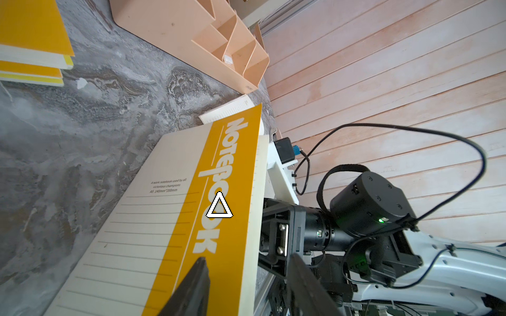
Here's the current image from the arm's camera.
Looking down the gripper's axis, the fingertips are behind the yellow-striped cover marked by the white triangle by 39 mm.
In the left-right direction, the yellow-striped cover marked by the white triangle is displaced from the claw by 21 mm left.
